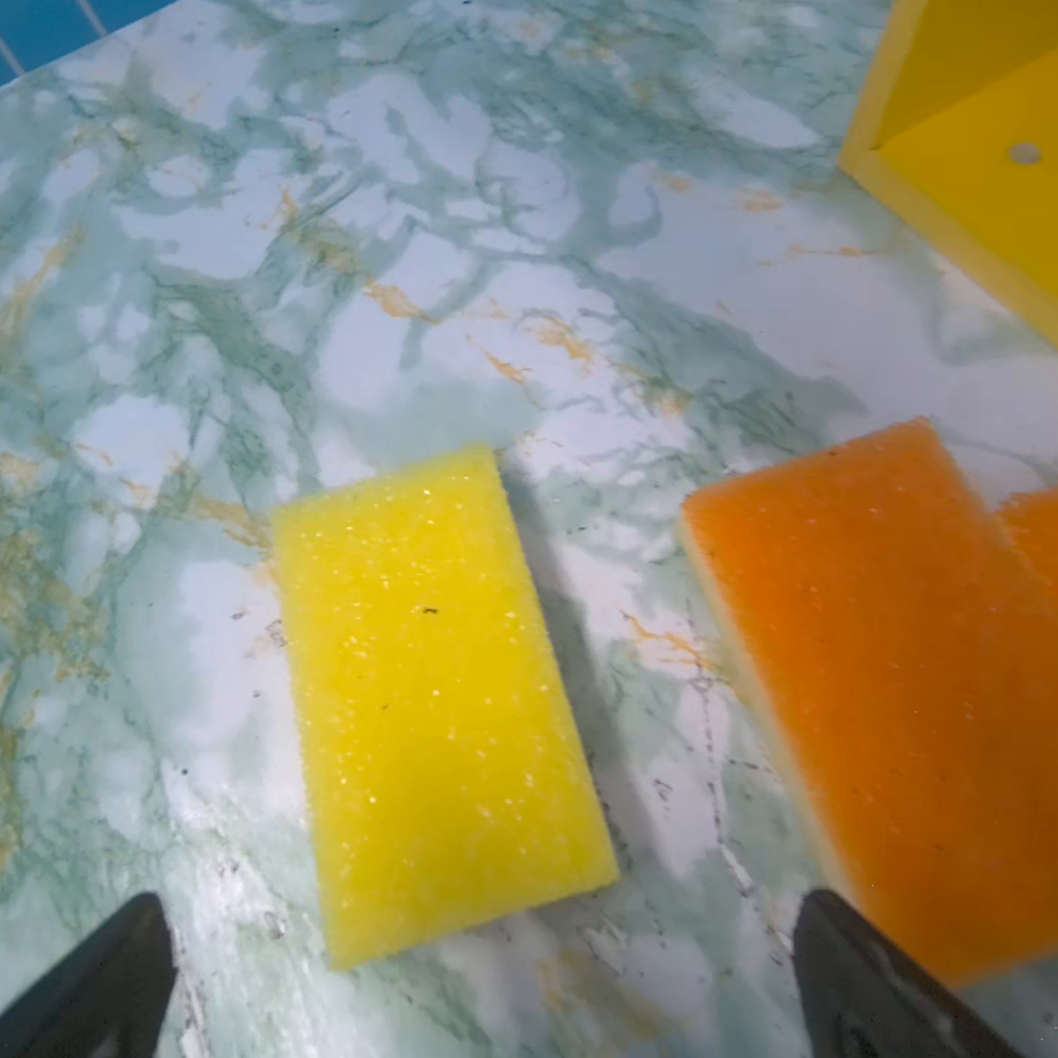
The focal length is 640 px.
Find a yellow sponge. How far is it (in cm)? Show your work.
Location: (451, 796)
Endpoints: (345, 488), (477, 924)
Size in pixels = √((477 − 345)² + (924 − 488)²) = 456 px
Real size ≈ 11.6 cm
Depth = focal length × real size ÷ size in pixels = 640 × 11.6 ÷ 456 = 16.3 cm
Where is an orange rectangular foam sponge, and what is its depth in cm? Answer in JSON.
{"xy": [962, 760], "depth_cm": 14.9}
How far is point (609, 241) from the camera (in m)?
0.251
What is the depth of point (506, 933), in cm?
16.4
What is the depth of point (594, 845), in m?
0.152
